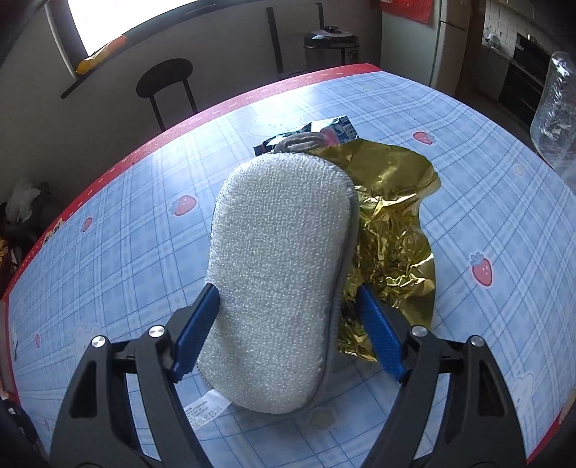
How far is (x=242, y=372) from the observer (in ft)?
0.32

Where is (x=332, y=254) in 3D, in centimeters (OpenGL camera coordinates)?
(1.9, -1.0, -9.4)

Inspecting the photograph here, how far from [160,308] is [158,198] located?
4.61 inches

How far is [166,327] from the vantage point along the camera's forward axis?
0.242ft

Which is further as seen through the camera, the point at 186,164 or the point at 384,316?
the point at 186,164

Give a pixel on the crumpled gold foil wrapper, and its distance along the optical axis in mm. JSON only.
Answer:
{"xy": [392, 230], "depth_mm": 107}

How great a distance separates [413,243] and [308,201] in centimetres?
6.4

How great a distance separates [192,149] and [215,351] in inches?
8.74

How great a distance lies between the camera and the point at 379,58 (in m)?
1.26

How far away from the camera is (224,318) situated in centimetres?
10.5

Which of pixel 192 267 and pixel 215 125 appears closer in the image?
pixel 192 267

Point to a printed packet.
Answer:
(317, 135)

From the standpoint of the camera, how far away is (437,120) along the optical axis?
216mm

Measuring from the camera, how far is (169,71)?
1.918 ft

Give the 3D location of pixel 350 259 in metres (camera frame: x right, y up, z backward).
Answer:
(0.028, -0.013, -0.097)

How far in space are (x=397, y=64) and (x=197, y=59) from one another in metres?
1.27

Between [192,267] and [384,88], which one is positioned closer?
[192,267]

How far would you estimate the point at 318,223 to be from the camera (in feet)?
0.32

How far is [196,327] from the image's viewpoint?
0.265 ft
